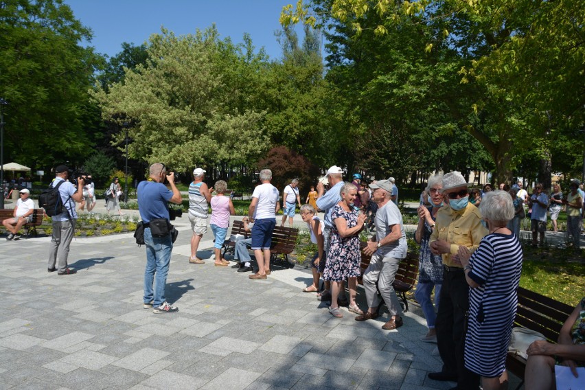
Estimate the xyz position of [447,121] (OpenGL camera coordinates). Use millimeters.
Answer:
(10218, 4826, -29984)

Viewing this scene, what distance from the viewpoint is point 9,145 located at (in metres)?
34.4

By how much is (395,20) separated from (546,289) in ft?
18.4

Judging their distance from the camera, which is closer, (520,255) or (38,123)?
(520,255)

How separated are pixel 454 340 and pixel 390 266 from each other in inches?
61.6

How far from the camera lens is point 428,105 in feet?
57.9

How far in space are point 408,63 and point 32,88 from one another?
2507 centimetres

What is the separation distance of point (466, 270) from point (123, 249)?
9.81 meters

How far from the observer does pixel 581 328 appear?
3.13 m

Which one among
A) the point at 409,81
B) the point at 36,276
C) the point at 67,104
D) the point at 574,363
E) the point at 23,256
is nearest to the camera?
the point at 574,363

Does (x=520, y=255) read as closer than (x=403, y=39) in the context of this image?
Yes

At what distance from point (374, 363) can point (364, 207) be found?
8.61m

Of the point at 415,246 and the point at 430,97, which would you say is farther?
the point at 430,97

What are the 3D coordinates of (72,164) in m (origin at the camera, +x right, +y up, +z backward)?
(-25.31, 3.51, -52.25)

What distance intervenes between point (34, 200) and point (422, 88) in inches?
1096

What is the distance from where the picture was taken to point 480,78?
36.5 ft

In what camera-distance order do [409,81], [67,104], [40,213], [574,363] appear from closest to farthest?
[574,363], [40,213], [409,81], [67,104]

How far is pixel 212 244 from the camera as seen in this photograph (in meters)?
12.3

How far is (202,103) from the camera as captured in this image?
28.7m

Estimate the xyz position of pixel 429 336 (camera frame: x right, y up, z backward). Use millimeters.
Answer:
(1611, -1668, -5344)

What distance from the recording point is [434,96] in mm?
16625

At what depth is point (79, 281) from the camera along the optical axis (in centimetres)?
801

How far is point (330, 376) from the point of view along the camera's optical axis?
4332 millimetres
